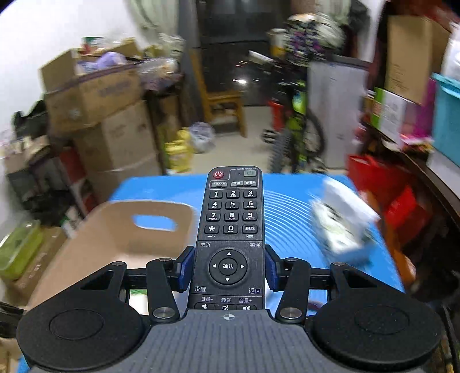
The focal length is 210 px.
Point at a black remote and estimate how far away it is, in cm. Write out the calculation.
Pixel: (229, 268)
Opposite edges: (197, 237), (264, 238)
Span in the image = √((264 - 197)² + (238 - 237)²) = 67 px
Real span ≈ 4.0 cm
Depth = focal length × real span / span in the image = 210 × 4.0 / 67 = 12.5 cm
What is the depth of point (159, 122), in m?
1.295
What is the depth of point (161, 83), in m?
1.156
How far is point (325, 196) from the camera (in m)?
0.373
